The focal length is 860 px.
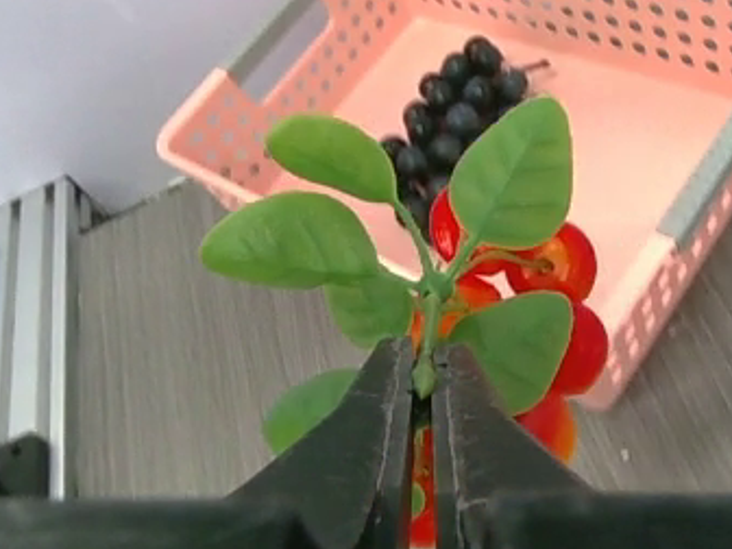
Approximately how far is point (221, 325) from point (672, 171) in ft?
0.888

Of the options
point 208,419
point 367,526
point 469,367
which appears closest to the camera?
point 367,526

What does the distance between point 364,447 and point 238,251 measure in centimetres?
6.3

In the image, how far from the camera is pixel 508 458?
9.0 cm

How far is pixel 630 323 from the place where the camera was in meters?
0.355

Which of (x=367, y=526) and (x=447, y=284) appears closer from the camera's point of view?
(x=367, y=526)

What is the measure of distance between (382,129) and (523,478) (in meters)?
0.471

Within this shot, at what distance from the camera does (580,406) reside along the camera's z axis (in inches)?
15.60

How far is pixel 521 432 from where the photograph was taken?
0.099m

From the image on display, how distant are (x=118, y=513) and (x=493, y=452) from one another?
6.3cm

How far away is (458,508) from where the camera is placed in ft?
0.262

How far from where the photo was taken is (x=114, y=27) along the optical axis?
56.5cm

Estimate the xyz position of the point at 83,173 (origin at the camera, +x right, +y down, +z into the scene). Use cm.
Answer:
(-20.9, -7.5, 65.2)

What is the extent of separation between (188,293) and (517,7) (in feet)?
0.872

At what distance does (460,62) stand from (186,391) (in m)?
0.246

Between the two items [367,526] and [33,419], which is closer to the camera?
[367,526]

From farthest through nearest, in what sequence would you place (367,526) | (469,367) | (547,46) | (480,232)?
(547,46), (480,232), (469,367), (367,526)

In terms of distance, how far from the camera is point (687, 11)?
1.368 ft

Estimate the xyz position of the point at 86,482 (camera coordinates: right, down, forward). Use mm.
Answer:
(-156, 116, 494)

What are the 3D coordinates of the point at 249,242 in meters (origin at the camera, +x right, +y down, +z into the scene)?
(-0.020, -0.005, 0.151)

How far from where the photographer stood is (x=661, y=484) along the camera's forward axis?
362 mm

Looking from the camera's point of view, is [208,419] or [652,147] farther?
[208,419]

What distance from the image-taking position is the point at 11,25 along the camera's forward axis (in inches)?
21.60
